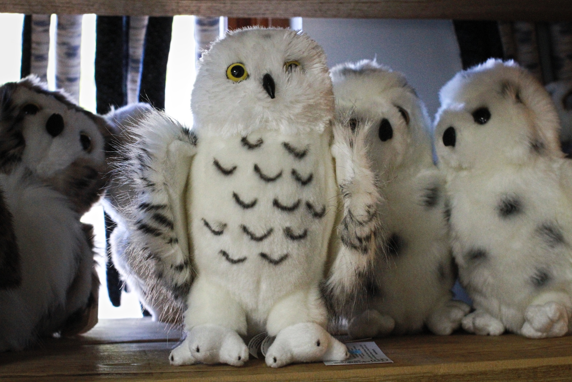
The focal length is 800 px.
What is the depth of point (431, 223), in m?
0.826
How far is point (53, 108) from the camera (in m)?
0.855
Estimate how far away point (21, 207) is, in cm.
80.5
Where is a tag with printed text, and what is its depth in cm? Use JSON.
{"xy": [362, 354], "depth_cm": 71.4}
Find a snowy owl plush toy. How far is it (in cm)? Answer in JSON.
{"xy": [245, 199], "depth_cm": 69.7}
